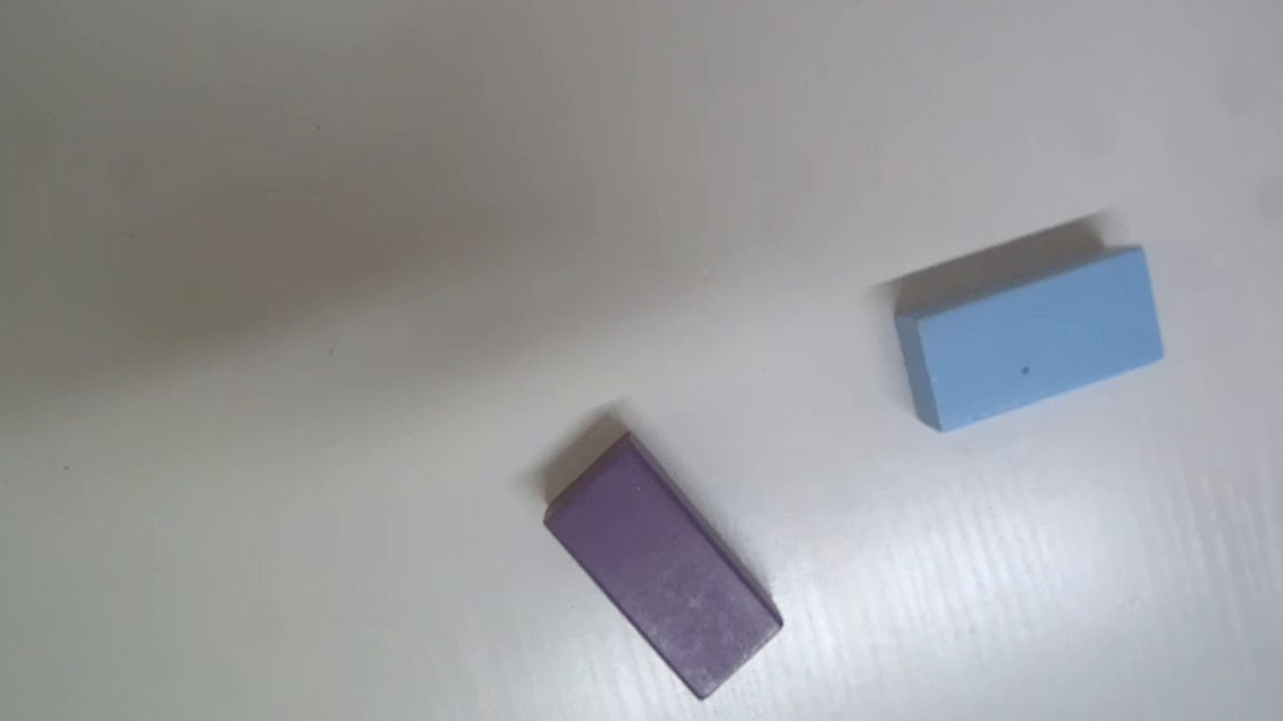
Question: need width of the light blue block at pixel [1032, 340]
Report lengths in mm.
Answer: approx. 28 millimeters

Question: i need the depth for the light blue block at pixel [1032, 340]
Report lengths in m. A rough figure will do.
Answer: approx. 0.19 meters

